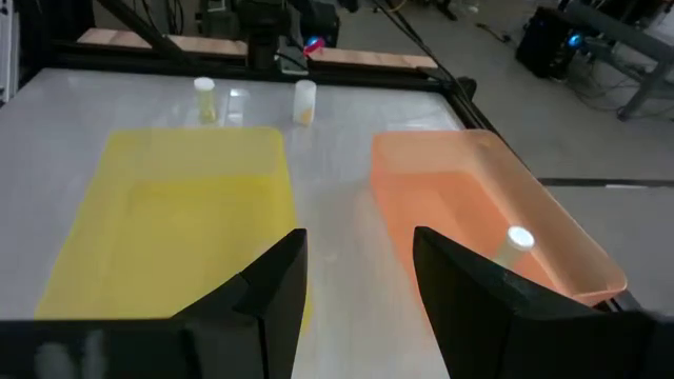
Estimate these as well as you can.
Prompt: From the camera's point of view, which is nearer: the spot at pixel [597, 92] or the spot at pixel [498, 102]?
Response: the spot at pixel [498, 102]

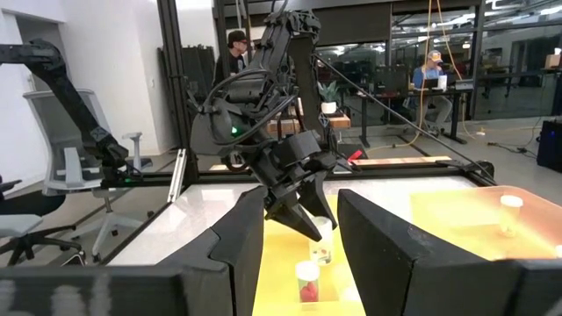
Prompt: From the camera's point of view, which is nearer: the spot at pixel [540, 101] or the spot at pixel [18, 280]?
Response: the spot at pixel [18, 280]

